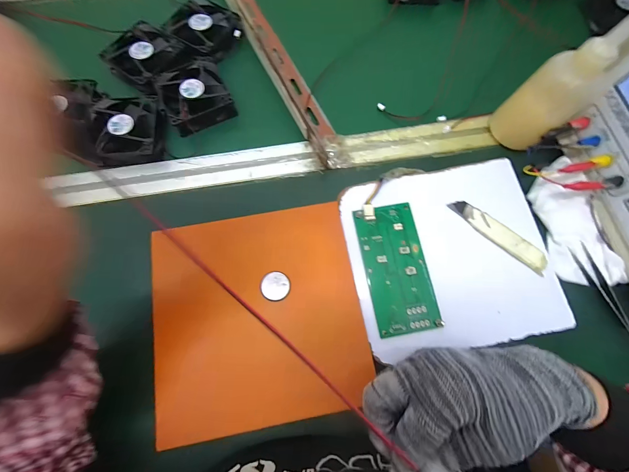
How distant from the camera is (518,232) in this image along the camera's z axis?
0.988ft

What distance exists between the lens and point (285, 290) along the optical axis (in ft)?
0.90

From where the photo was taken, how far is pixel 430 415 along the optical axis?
0.544ft

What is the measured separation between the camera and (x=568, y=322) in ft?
0.91

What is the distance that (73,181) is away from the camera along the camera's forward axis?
0.33 m

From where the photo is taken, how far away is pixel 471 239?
0.30m

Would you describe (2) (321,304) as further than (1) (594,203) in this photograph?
No

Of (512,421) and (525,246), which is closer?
(512,421)

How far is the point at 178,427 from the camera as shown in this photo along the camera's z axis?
0.24 m

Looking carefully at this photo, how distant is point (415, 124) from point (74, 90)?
43.3cm

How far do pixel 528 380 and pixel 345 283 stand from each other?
0.514ft

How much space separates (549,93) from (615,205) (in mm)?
141

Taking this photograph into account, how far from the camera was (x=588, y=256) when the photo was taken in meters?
0.30

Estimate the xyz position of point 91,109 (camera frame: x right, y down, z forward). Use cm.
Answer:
(-27.0, -15.3, 33.2)

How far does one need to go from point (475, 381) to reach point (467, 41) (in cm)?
47.3

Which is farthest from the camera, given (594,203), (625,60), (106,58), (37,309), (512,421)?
(106,58)

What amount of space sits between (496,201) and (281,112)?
0.32 m

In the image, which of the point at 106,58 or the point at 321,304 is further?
the point at 106,58

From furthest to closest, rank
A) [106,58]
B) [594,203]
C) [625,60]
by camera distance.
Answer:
[106,58] → [594,203] → [625,60]

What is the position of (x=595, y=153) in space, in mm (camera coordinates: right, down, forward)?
(315, -92, 307)

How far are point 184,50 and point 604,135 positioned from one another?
50.7 centimetres

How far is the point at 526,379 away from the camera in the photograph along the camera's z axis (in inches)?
6.87

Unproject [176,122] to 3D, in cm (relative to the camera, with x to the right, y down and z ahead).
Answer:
(-16.5, -13.5, 32.7)
